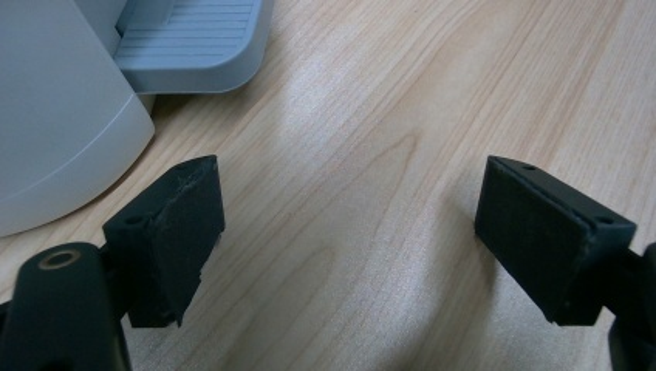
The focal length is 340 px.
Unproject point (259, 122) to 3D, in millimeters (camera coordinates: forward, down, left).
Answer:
(119, -22, 24)

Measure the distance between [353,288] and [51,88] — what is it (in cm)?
8.8

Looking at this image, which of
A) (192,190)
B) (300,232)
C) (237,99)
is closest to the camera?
(192,190)

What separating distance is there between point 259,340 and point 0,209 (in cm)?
7.5

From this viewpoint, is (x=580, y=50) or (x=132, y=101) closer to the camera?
(x=132, y=101)

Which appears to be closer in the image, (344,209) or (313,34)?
(344,209)

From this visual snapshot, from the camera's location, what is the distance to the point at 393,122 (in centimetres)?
11.9

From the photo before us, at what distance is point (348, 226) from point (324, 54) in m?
0.071

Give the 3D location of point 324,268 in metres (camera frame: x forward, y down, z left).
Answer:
(0.098, 0.024, 0.001)

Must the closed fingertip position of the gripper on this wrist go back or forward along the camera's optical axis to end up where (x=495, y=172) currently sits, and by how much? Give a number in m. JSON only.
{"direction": "back", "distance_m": 0.028}

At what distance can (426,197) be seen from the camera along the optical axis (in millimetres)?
107

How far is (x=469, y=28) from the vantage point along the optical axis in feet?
0.456

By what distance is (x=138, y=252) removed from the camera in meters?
0.064

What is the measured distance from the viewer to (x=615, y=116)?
0.121m

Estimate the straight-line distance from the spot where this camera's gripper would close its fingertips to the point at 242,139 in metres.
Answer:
0.044

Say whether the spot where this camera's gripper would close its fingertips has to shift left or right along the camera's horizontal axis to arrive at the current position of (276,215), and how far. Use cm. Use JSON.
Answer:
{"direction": "left", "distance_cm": 2.6}

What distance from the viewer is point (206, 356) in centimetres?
8.8

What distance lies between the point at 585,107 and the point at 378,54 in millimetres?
79

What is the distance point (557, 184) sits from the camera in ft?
0.241

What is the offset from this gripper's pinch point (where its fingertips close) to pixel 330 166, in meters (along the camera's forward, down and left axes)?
(0.000, -0.008, 0.009)

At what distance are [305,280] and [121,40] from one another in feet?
0.284

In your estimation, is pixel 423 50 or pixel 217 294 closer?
pixel 217 294

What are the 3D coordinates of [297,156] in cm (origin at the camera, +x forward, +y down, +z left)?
(11.3, -1.0, 1.0)

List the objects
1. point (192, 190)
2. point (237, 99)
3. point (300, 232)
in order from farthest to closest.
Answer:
point (237, 99)
point (300, 232)
point (192, 190)

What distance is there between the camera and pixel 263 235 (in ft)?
0.334

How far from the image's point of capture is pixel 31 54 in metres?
0.068

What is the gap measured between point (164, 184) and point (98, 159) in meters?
0.032
